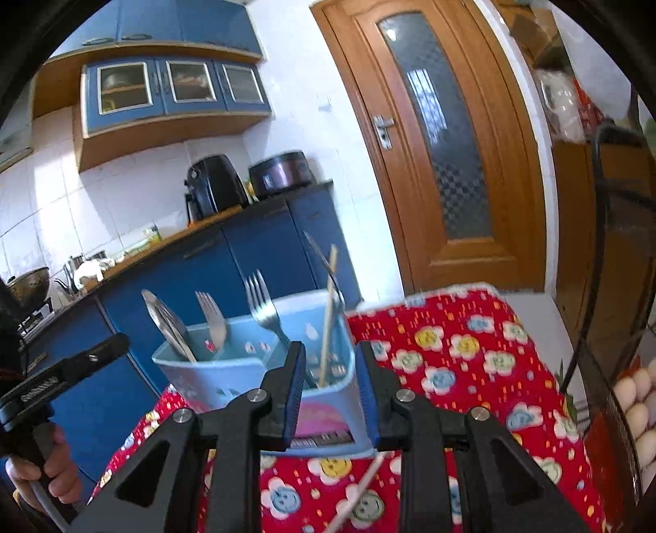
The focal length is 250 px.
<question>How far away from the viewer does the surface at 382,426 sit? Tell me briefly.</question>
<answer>It's 68 mm away.</answer>
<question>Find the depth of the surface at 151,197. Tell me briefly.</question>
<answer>About 944 mm.</answer>
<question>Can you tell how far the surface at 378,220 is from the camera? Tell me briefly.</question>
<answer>About 1339 mm from the camera.</answer>
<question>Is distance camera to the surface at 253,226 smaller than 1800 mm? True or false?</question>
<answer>true</answer>
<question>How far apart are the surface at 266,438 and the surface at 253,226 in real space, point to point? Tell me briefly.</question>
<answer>I get 904 mm.</answer>
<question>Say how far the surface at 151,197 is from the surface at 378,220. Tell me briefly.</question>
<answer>It's about 1201 mm.</answer>
